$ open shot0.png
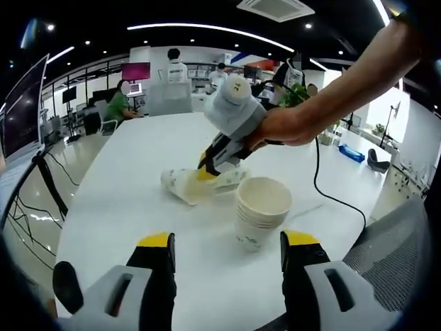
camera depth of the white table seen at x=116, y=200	28.5 centimeters
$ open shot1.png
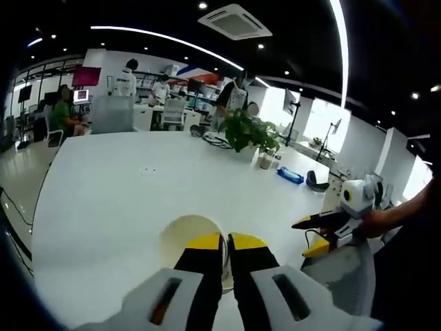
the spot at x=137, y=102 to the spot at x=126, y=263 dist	486.1 centimeters
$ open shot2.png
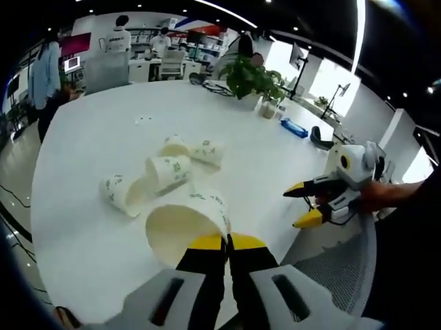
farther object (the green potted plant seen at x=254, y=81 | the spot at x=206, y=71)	the spot at x=206, y=71
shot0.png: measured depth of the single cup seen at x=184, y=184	27.9 centimeters
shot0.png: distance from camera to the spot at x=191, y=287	15.6 centimeters
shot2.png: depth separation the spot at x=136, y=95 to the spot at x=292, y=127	10.4 centimeters
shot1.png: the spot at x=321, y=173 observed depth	120.1 centimeters
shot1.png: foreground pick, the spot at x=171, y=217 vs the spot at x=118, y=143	the spot at x=171, y=217
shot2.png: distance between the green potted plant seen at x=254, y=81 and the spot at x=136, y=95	63.6 centimeters
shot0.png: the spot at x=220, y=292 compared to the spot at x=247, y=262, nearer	the spot at x=220, y=292
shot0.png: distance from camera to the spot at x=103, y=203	27.0 centimeters
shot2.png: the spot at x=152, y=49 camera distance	246.3 centimeters
